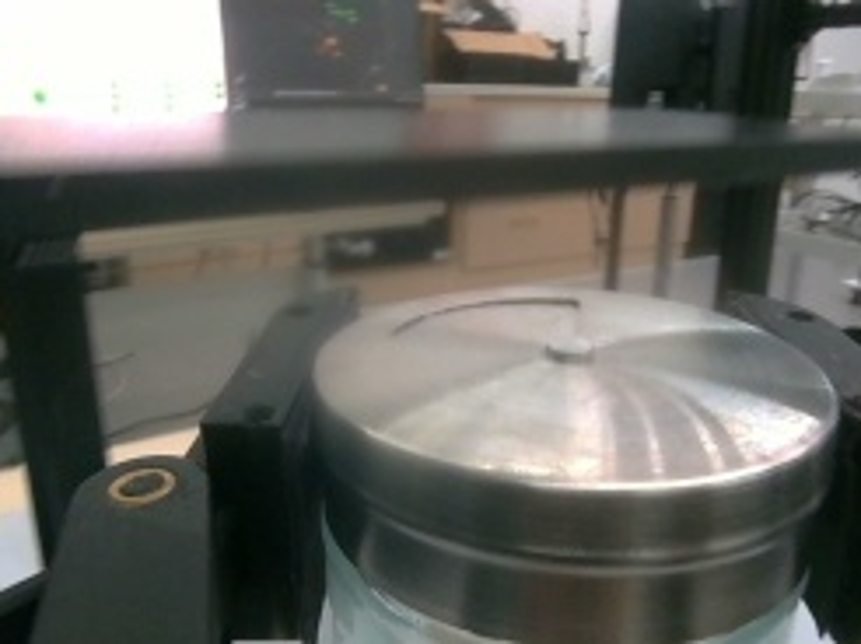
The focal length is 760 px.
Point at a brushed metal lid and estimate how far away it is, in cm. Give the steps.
Location: (579, 439)
Endpoints: (330, 469), (827, 469)
Size in pixels = 827 − 330 = 497 px
Actual size ≈ 4.7 cm
Distance from the camera = focal length × actual size ÷ size in pixels = 760 × 4.7 ÷ 497 = 7.2 cm
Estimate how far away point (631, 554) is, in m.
0.06
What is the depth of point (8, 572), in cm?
36.3
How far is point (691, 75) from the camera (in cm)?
203.3
